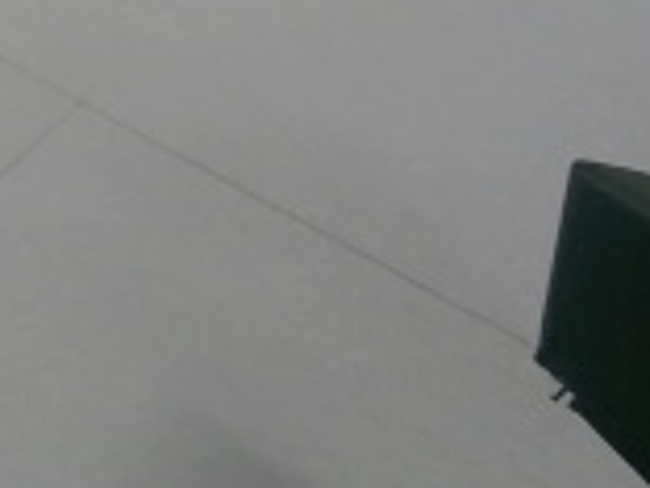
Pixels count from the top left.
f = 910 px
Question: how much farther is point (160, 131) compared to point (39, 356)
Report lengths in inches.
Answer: 1.3

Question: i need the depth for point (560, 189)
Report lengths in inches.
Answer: 7.5

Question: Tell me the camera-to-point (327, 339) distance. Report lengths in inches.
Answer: 6.3

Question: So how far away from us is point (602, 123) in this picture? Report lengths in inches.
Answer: 8.0

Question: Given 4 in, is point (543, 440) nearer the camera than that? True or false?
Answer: False.

